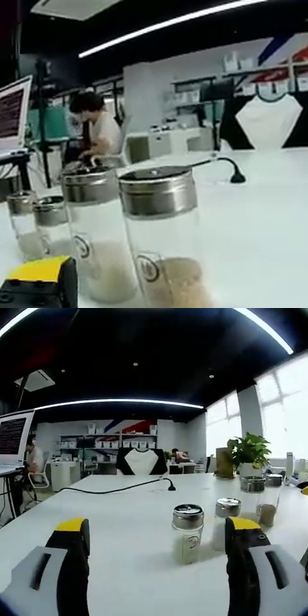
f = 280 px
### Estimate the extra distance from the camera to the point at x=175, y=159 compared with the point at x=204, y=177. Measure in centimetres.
39.3

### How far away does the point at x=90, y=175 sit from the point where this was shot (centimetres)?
22.8

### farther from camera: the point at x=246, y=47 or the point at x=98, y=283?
point at x=246, y=47

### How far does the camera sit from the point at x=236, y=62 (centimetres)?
503.7

